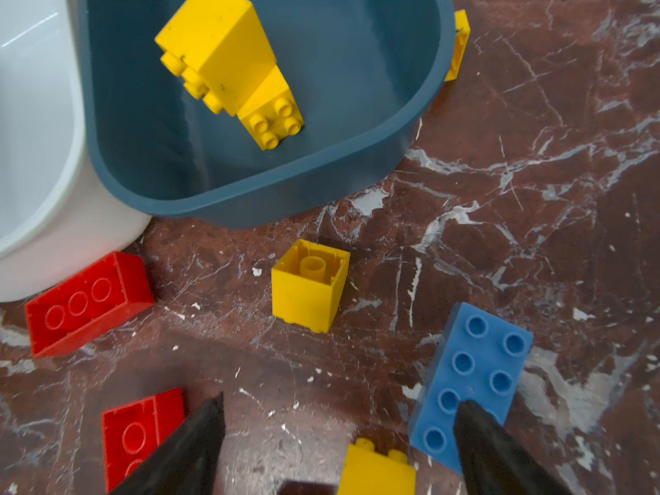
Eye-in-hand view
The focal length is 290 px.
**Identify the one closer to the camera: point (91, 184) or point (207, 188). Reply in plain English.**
Of point (91, 184) and point (207, 188), the lower depth value goes to point (91, 184).

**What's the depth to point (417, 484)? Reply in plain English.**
From the lens, point (417, 484) is about 13.7 cm away.

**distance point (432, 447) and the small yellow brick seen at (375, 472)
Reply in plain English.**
distance from point (432, 447) to the small yellow brick seen at (375, 472) is roughly 2.8 cm

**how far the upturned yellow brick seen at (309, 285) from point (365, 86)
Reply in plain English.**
From the upturned yellow brick seen at (309, 285) to point (365, 86) it is 12.6 cm.

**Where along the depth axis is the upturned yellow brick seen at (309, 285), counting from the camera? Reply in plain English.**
The upturned yellow brick seen at (309, 285) lies at roughly 13.6 cm from the camera.

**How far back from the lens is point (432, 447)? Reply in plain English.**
Point (432, 447) sits 12.1 cm from the camera.

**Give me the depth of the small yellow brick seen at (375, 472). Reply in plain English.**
Looking through the camera, the small yellow brick seen at (375, 472) is about 12.7 cm away.

